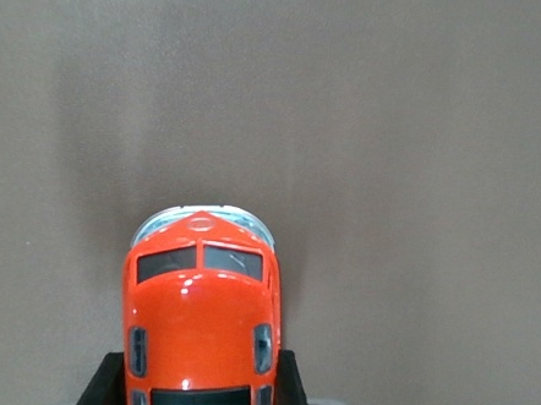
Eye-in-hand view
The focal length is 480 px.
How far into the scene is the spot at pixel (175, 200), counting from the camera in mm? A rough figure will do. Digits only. 171
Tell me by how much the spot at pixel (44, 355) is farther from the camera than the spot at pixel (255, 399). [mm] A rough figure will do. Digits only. 48
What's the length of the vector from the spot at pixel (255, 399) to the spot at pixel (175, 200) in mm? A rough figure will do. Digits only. 77
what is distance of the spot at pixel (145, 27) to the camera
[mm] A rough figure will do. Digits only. 161
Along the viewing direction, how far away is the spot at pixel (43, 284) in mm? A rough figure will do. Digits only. 169
